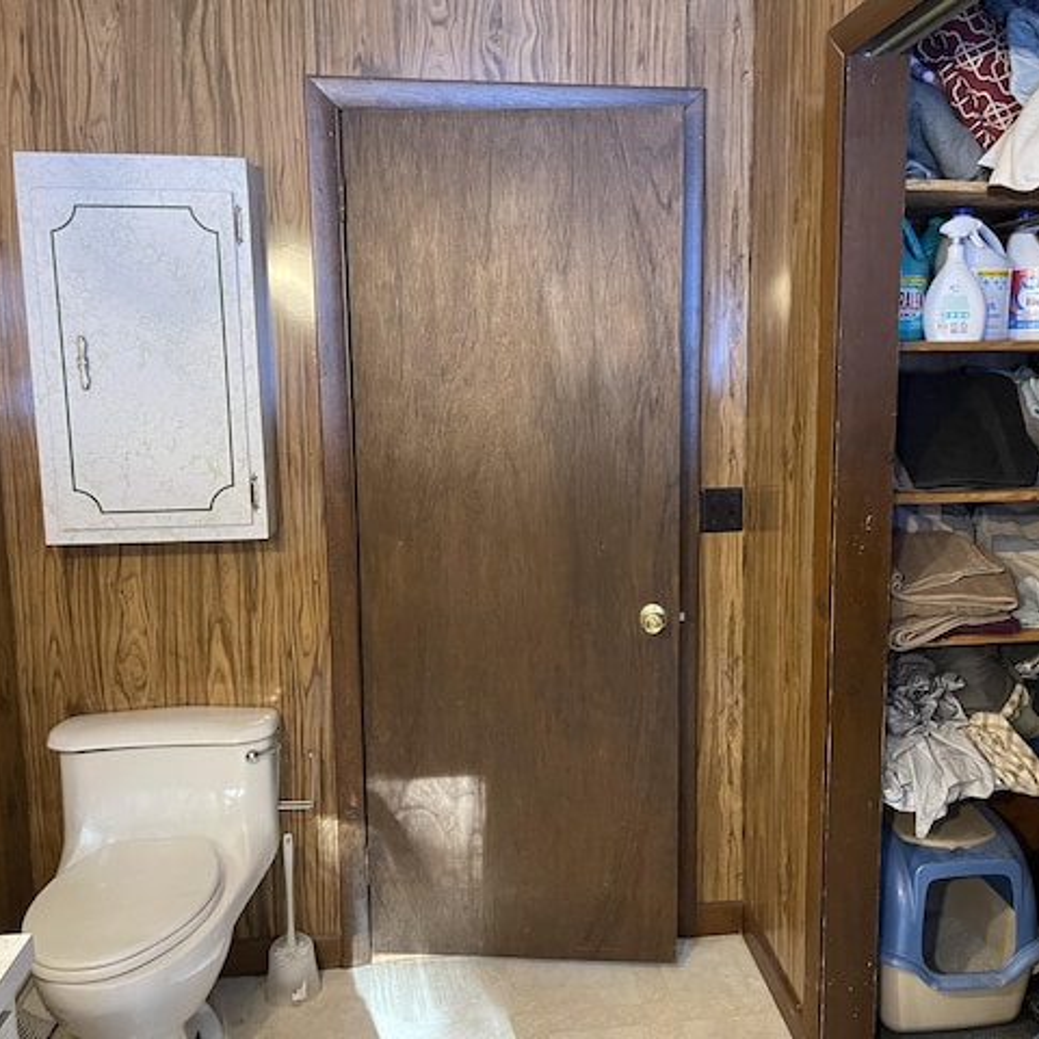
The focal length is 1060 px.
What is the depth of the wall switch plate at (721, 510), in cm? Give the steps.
Endpoints: (721, 487), (721, 534)
Physical span: about 10.8 cm
Span in the image = 534 - 487 = 47 px
Depth = focal length * physical span / span in the image = 1060 * 10.8 / 47 = 243.6 cm
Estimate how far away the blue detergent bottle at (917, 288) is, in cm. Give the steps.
Endpoints: (909, 220), (905, 342)
Physical span: about 24.8 cm
Span in the image = sqrt((909 - 905)^2 + (342 - 220)^2) = 122 px
Depth = focal length * physical span / span in the image = 1060 * 24.8 / 122 = 215.5 cm
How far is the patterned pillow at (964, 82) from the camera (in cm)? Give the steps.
Endpoints: (943, 24), (1014, 121)
Physical span: about 23.2 cm
Span in the image = sqrt((1014 - 943)^2 + (121 - 24)^2) = 120 px
Depth = focal length * physical span / span in the image = 1060 * 23.2 / 120 = 204.9 cm
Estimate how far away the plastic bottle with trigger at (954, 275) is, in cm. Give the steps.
Endpoints: (954, 217), (954, 343)
Physical span: about 25.0 cm
Span in the image = 343 - 217 = 126 px
Depth = focal length * physical span / span in the image = 1060 * 25.0 / 126 = 210.3 cm
